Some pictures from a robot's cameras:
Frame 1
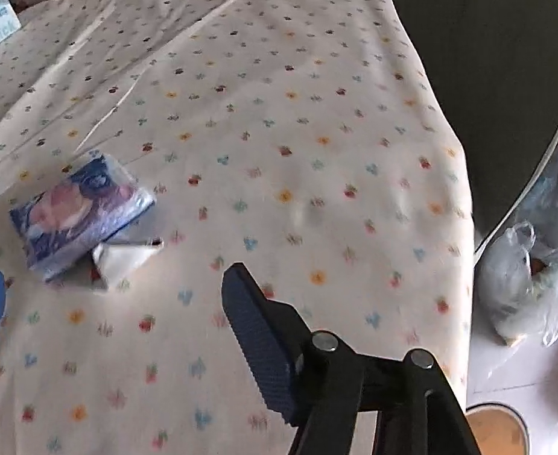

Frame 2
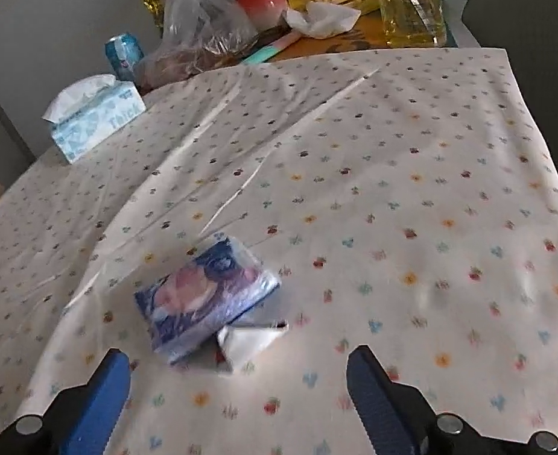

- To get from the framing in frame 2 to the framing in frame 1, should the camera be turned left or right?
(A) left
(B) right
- (B) right
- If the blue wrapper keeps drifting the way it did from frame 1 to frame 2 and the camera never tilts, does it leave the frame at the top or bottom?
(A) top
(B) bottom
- (B) bottom
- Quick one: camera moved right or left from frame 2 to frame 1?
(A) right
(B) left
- (A) right
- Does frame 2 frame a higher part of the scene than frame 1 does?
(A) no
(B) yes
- (B) yes
